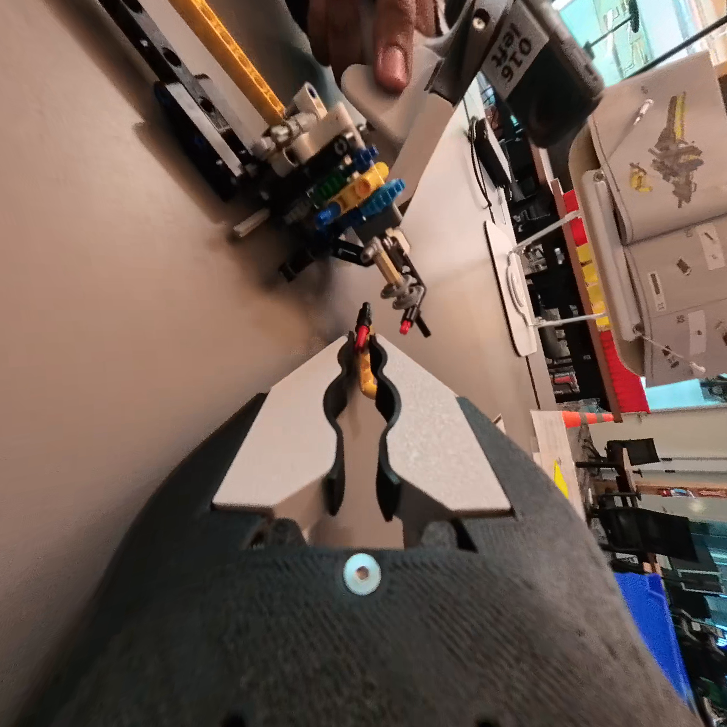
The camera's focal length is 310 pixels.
**Question:** Does the long yellow beam near x=232, y=58 lie farther from the camera than the open instruction booklet near x=668, y=177?
**Answer:** No

**Question:** closer one? the model near x=314, y=177 / the spot at x=433, y=161
**Answer:** model near x=314, y=177

**Question:** How far from the model near x=314, y=177 is the open instruction booklet near x=668, y=177? Answer in meters. Just the number.
**Answer:** 0.448

**Question:** Which is more close to camera, the spot at x=694, y=154 or the spot at x=26, y=721?
**Answer:** spot at x=26, y=721

**Question:** From where this photo was taken, how far away is the spot at x=388, y=399? Answer in meters. Just the number.
**Answer:** 0.102

**Question:** closest to cam between the spot at x=224, y=553 and the spot at x=376, y=70?
**Answer:** spot at x=224, y=553

**Question:** Give the depth of the spot at x=84, y=361 relative to the camera. Answer in meters. Just the number.
**Answer:** 0.087

